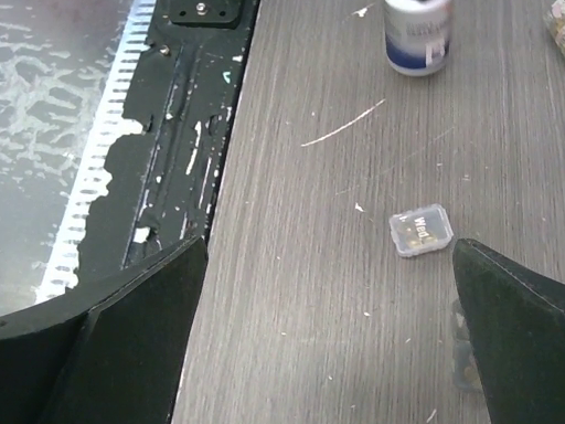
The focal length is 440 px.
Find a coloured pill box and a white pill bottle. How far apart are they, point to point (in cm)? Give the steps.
Coloured pill box: pixel (422, 230), depth ≈ 29.9 cm
White pill bottle: pixel (417, 25), depth ≈ 30.8 cm
Difference across the image ≈ 14.5 cm
Depth difference = 30.8 - 29.9 = 0.9 cm
Distance = sqrt(difference across the image^2 + depth difference^2) = sqrt(14.5^2 + 0.9^2) = 14.5 cm
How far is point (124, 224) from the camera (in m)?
0.349
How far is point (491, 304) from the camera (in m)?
0.112
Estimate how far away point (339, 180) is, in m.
0.344
